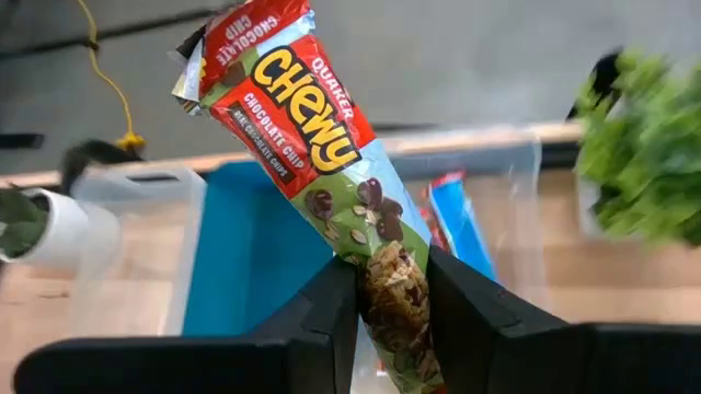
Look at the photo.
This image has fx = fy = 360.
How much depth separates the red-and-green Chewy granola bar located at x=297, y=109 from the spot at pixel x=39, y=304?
It's 12.6 inches farther away.
